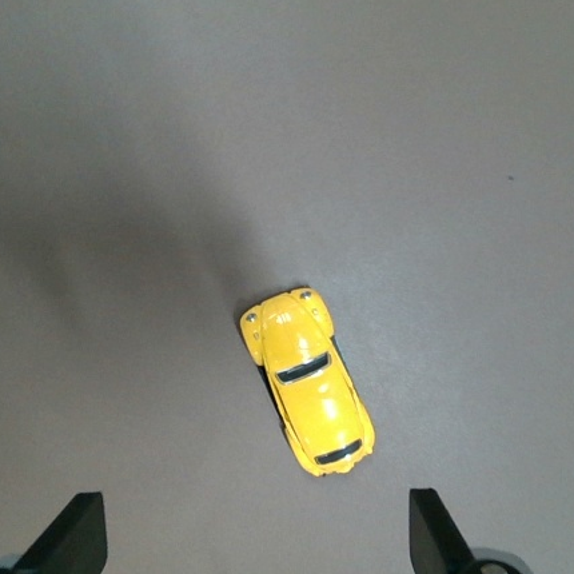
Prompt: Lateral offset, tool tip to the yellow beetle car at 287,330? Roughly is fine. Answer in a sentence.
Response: It comes to 9 mm to the right.

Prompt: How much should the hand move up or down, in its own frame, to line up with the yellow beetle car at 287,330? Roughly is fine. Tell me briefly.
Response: 37 mm up relative to the gripper axis.

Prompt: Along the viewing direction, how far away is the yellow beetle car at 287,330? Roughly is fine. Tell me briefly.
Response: Depth: 266 mm.

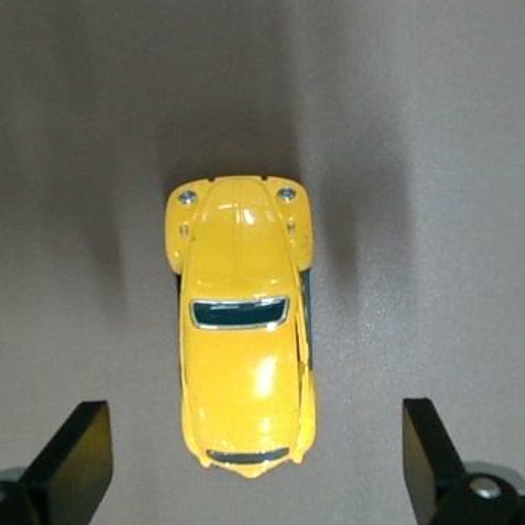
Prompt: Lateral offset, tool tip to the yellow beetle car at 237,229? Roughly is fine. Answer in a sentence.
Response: It comes to 7 mm to the left.

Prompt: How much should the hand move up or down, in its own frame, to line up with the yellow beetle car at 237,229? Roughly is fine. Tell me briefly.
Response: 49 mm up relative to the gripper axis.

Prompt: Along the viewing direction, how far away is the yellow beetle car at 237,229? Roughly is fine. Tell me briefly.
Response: Depth: 179 mm.

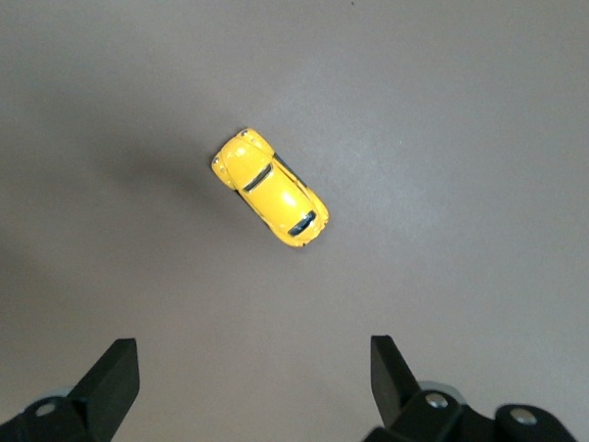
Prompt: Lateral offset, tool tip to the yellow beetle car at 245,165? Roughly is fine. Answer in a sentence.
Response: It comes to 15 mm to the left.

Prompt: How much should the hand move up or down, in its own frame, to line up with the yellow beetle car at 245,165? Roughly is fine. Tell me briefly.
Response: 68 mm up relative to the gripper axis.

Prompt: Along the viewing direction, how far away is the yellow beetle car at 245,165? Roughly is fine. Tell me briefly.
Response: Depth: 302 mm.

